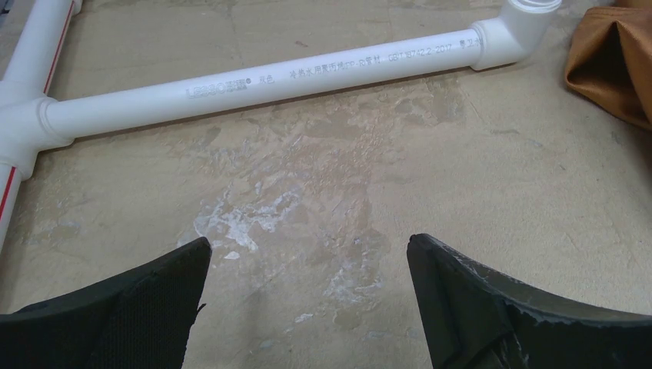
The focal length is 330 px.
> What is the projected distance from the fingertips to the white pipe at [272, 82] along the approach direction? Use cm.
12.1 centimeters.
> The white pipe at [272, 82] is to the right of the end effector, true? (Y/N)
N.
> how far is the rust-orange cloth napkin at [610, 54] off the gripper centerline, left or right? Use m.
Right: 0.186 meters.
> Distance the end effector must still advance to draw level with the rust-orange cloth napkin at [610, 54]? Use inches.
4.8 inches.
